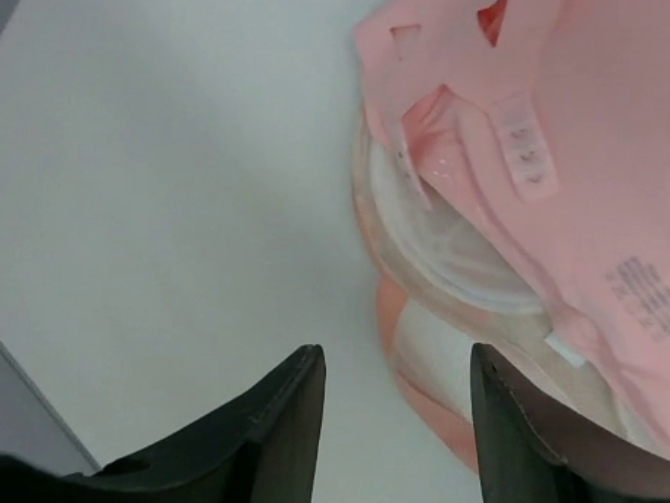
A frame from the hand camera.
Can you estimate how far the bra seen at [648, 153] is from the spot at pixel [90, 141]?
about 34 centimetres

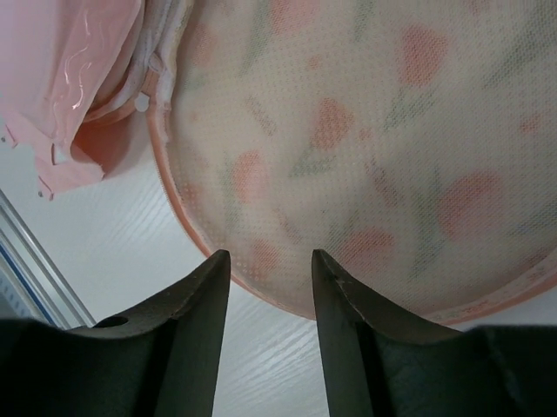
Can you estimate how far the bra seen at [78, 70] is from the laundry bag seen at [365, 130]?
about 14 centimetres

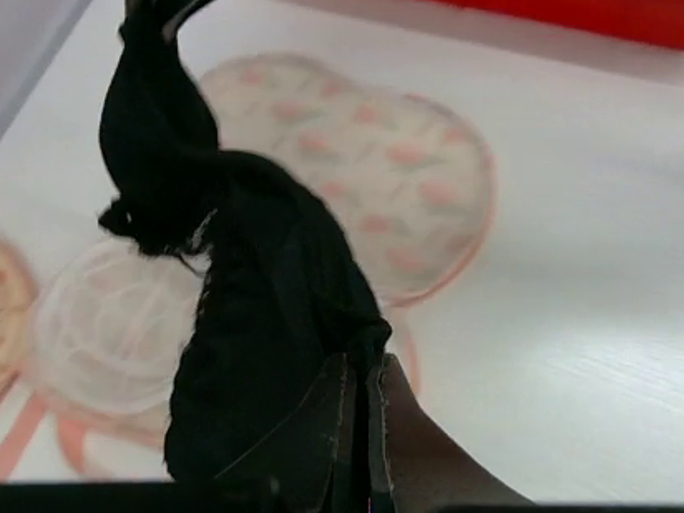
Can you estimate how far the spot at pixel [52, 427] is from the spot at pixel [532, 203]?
about 43 centimetres

